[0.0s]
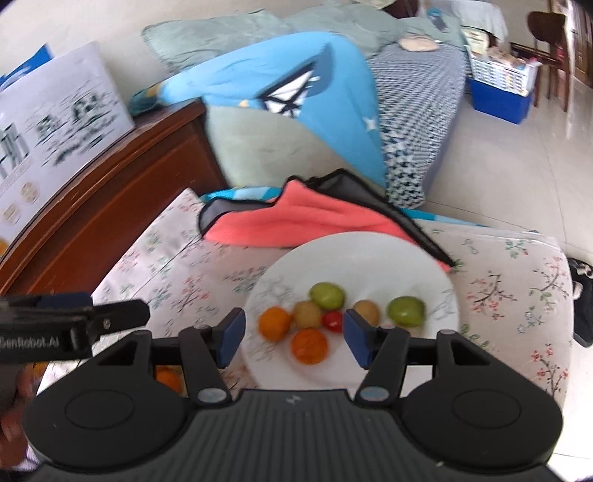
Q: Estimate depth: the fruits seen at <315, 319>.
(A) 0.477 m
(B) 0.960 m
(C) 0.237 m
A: (C) 0.237 m
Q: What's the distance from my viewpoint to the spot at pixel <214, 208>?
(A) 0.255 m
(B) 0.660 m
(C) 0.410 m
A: (C) 0.410 m
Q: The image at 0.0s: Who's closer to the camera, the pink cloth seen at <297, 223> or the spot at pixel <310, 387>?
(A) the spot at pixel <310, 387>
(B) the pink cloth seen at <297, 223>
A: (A) the spot at pixel <310, 387>
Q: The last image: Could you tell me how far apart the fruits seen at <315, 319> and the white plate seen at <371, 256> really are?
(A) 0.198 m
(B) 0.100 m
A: (B) 0.100 m
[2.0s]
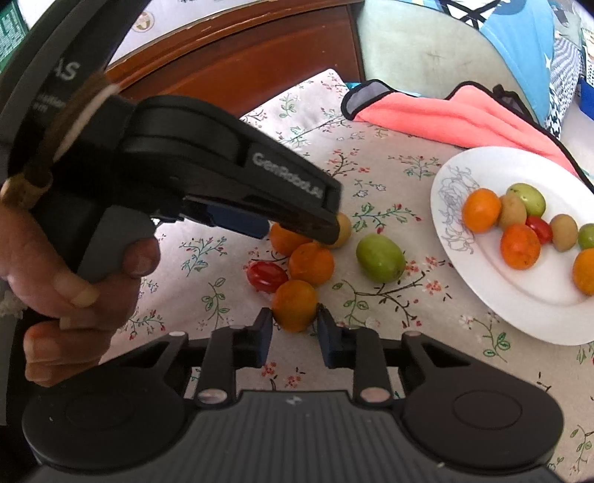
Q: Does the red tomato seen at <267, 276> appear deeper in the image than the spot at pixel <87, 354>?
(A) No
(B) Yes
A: (B) Yes
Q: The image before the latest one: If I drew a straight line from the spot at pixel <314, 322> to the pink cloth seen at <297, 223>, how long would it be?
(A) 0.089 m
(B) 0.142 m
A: (B) 0.142 m
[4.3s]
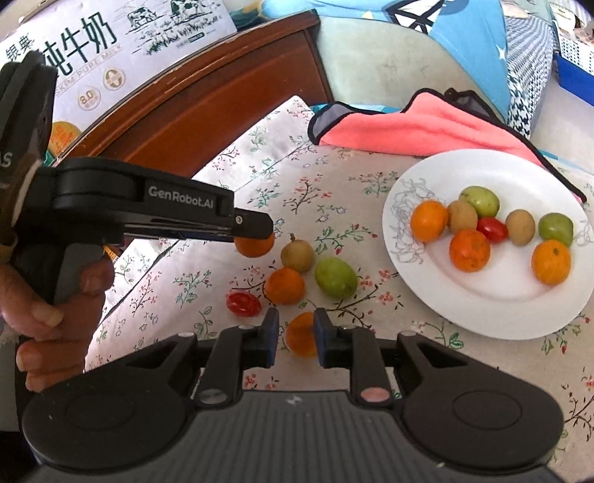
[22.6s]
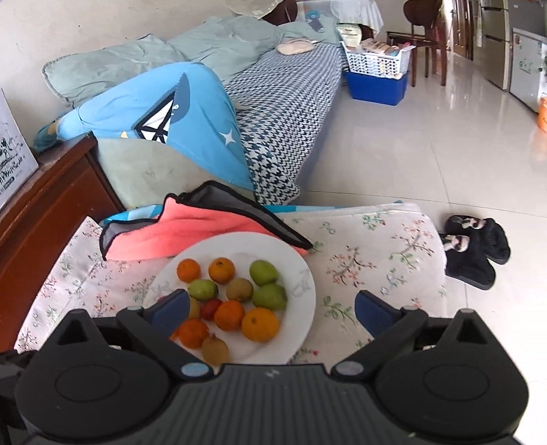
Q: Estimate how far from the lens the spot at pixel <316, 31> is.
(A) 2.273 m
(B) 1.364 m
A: (B) 1.364 m
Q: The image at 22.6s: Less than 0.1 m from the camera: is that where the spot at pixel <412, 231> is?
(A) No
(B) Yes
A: (A) No
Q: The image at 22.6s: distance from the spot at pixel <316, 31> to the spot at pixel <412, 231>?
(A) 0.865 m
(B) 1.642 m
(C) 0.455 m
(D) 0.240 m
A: (B) 1.642 m
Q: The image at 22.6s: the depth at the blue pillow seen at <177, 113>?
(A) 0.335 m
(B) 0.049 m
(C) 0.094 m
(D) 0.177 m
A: (A) 0.335 m
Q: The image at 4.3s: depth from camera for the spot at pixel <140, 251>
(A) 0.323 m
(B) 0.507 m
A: (A) 0.323 m
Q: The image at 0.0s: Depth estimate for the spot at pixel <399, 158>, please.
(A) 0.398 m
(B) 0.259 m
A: (A) 0.398 m
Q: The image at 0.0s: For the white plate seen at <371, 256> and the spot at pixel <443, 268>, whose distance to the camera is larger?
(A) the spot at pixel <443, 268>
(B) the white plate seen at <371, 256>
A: (B) the white plate seen at <371, 256>
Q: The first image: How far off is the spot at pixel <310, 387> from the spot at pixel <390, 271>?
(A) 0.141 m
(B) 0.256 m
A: (A) 0.141 m
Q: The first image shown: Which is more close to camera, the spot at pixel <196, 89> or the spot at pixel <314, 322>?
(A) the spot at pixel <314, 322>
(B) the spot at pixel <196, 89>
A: (A) the spot at pixel <314, 322>
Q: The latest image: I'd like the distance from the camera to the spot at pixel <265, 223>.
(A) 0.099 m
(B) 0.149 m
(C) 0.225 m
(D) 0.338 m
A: (D) 0.338 m
